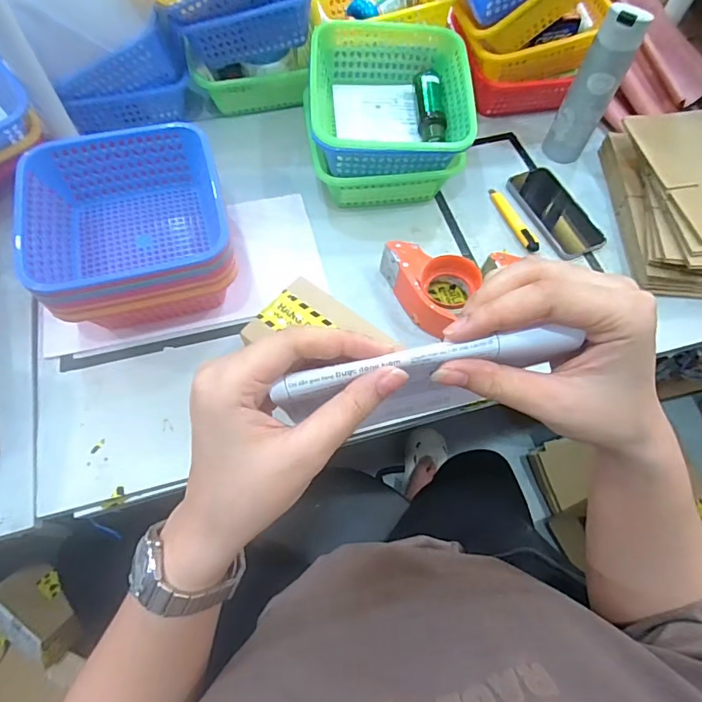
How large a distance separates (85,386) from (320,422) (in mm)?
489

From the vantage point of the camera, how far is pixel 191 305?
23.50 inches

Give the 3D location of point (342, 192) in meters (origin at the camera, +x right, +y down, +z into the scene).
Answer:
(-0.012, -0.235, 0.695)

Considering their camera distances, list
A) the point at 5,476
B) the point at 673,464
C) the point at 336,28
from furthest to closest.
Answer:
1. the point at 336,28
2. the point at 5,476
3. the point at 673,464

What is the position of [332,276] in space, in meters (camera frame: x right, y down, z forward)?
(-0.027, -0.107, 0.675)

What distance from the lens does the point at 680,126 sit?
732 mm

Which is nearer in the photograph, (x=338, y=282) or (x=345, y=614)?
(x=345, y=614)

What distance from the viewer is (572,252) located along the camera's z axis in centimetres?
71.2

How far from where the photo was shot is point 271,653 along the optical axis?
0.252 m

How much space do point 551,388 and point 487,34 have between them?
70.2 centimetres

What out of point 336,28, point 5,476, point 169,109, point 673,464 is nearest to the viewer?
point 673,464

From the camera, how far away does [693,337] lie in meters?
0.683

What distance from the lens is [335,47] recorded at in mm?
702

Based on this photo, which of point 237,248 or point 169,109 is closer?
point 237,248

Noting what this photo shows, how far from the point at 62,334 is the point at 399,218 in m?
0.503

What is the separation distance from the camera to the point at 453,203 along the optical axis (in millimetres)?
749

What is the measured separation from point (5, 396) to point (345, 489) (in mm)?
441

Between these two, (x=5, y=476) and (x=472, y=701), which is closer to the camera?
(x=472, y=701)

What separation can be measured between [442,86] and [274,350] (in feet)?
2.179

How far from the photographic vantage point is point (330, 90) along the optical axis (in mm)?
725

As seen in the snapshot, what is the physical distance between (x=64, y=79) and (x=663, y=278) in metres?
0.894

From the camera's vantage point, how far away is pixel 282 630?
0.267 meters

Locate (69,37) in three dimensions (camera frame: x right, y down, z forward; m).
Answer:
(-0.377, -0.420, 0.628)
